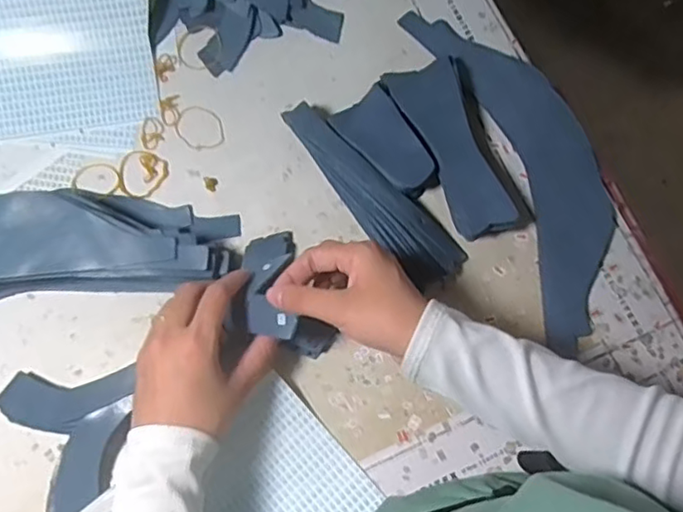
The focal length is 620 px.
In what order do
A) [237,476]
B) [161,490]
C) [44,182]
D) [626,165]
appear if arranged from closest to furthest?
[161,490] → [237,476] → [44,182] → [626,165]

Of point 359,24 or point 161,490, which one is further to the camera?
point 359,24

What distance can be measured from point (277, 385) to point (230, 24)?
1.040ft

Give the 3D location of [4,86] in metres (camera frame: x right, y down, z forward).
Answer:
(-0.280, -0.141, 0.531)

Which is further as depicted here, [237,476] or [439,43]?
[439,43]

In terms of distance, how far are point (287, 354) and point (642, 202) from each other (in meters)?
1.30

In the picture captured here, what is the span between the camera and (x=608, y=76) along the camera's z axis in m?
1.53

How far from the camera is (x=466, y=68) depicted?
21.04 inches

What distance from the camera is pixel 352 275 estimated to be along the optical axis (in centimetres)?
40.0

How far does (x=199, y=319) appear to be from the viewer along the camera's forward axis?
0.41m

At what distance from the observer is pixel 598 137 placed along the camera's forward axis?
60.39 inches

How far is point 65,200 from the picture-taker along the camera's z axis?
464 millimetres

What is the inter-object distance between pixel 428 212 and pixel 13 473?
0.37 meters

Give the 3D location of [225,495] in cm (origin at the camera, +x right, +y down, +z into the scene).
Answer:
(-8.2, 16.9, 44.3)

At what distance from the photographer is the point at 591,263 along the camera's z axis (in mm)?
487

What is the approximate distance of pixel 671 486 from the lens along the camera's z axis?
0.34 m

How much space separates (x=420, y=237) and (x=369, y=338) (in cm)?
12.5

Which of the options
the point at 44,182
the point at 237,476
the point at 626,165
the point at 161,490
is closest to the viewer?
the point at 161,490

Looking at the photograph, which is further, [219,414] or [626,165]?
[626,165]

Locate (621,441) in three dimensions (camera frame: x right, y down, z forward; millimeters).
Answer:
(159, 105, 346)

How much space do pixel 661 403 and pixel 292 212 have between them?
303 millimetres

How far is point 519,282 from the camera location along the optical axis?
49.3 cm
